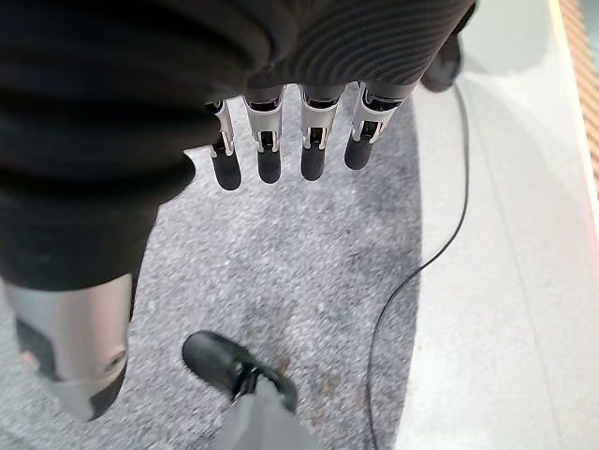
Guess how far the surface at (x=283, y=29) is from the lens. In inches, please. 2.5
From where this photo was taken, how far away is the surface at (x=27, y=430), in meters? 0.438
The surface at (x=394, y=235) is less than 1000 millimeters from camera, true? yes
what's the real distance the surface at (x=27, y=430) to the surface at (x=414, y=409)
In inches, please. 23.8
